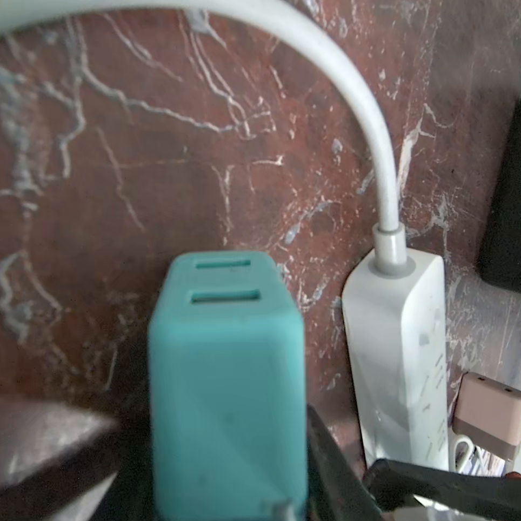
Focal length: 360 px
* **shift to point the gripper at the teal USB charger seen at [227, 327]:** left: 0.1 cm; up: 4.7 cm
